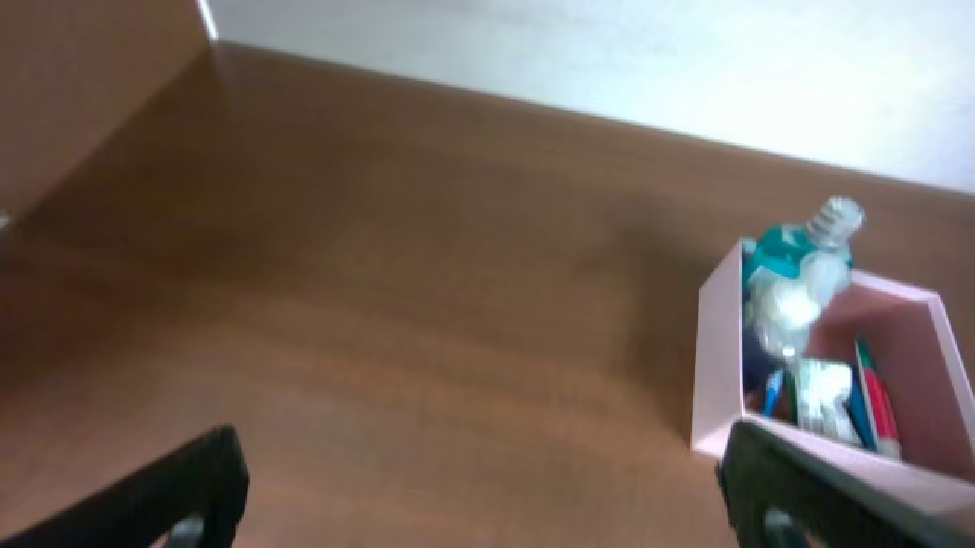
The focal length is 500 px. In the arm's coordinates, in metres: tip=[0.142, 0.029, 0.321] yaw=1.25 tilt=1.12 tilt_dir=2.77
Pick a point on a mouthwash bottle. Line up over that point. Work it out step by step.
Mouthwash bottle: pixel (789, 241)
Where the gripper would land: below the image
Error right in the image ≈ 0.290 m
Error up in the image ≈ 0.263 m
Image right, in the arm's axes = (cos(yaw), sin(yaw)) = (cos(1.25), sin(1.25)) = (0.315, 0.949)
Image up, in the arm's axes = (-sin(yaw), cos(yaw)) = (-0.949, 0.315)
Move = error right × image right + error up × image up = 0.290 × (0.315, 0.949) + 0.263 × (-0.949, 0.315) = (-0.158, 0.358) m
New position = tip + move = (0.142, 0.029) + (-0.158, 0.358) = (-0.016, 0.387) m
Length of the move = √((-0.158)² + 0.358²) = 0.391 m
Lined up to begin with (within 0.02 m)? 0.391 ≥ 0.02, so no
